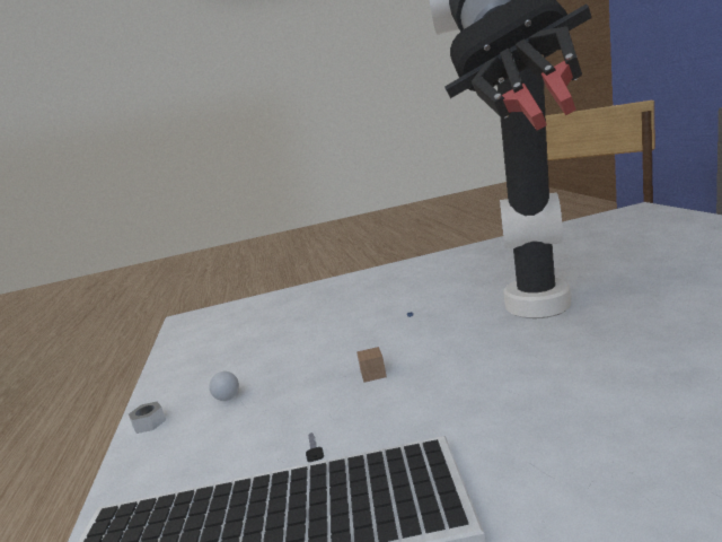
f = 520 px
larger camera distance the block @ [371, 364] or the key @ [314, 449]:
The block
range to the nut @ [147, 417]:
26.0 inches
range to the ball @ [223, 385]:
27.1 inches
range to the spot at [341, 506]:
17.8 inches
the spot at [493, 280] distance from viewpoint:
37.8 inches
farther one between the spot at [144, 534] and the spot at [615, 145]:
The spot at [615, 145]
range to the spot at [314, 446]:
22.3 inches
